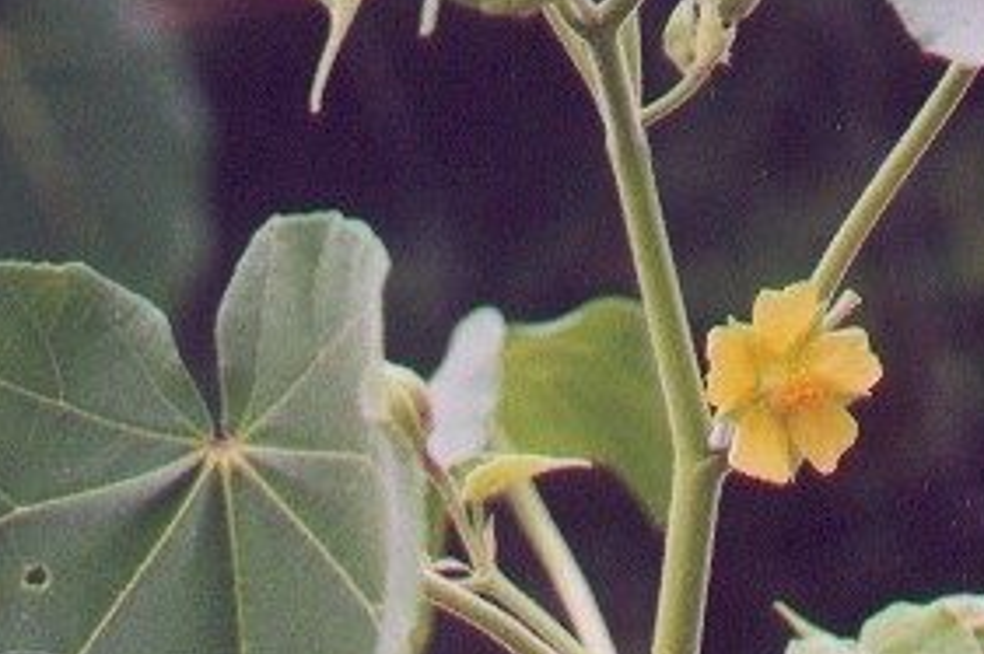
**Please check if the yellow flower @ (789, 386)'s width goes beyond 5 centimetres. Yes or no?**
no

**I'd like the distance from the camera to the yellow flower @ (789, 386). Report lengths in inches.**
17.8

